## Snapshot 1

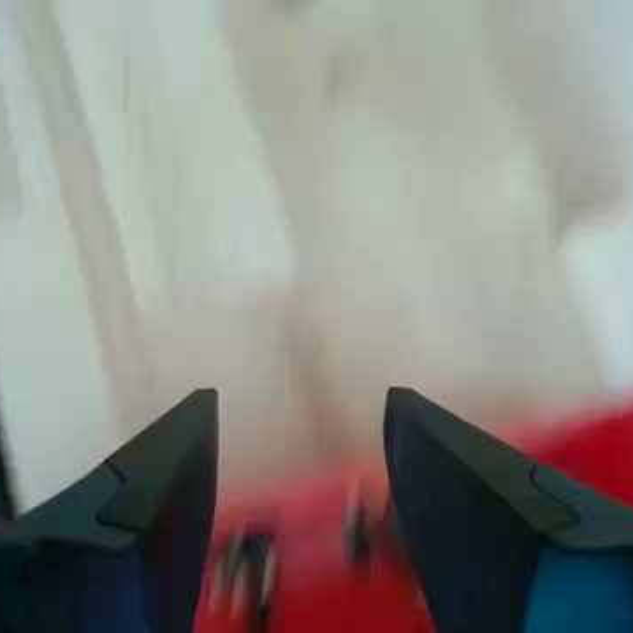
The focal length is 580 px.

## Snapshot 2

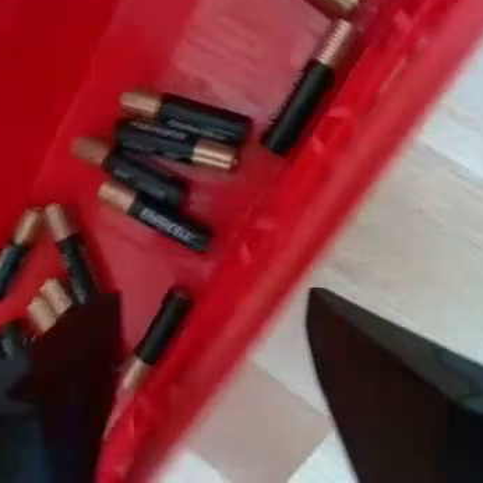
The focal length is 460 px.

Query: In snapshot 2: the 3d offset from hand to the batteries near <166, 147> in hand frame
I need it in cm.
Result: left by 1.5cm, up by 2.8cm, forward by 6.0cm
